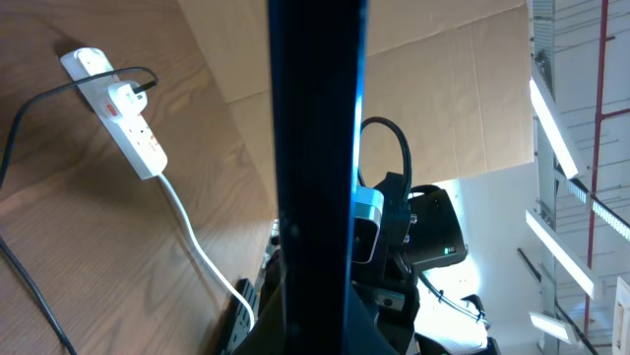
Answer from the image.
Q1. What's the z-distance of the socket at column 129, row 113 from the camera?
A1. 0.46 m

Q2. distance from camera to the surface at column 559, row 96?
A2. 2.77 m

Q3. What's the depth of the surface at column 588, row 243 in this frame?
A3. 3.51 m

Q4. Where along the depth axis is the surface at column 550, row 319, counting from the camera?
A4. 3.83 m

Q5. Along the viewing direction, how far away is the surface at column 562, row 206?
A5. 3.38 m

